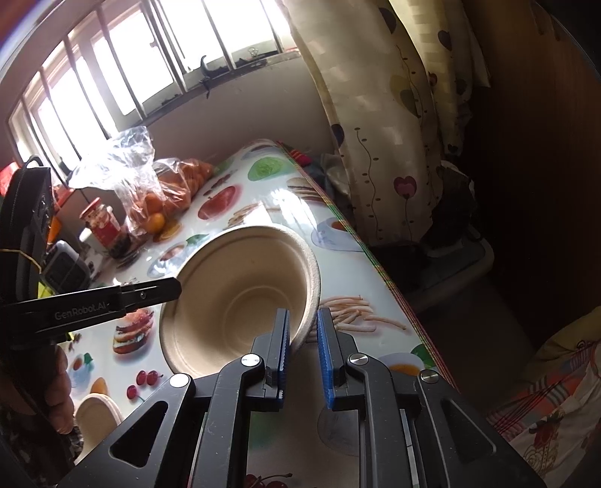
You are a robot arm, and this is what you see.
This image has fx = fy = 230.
<question>what is distance of the spot at 246,171 to the camera</question>
<answer>Approximately 0.406 m.</answer>
<question>Determine whether the spot at 202,237 is positioned farther from the camera than the spot at 310,144.</question>
<answer>No.</answer>
<question>Who's closer to the camera, the spot at 299,160 or the spot at 425,339?</question>
<answer>The spot at 425,339, I think.</answer>
<question>Are the camera and the spot at 339,241 separated by more than 0.5 m?</question>
<answer>No.</answer>
<question>Along the viewing direction, how far away is the spot at 249,211?</question>
<answer>Estimated at 0.312 m.</answer>
<question>How far is it from the spot at 425,339 over to the spot at 339,241?</question>
<answer>Approximately 0.122 m.</answer>
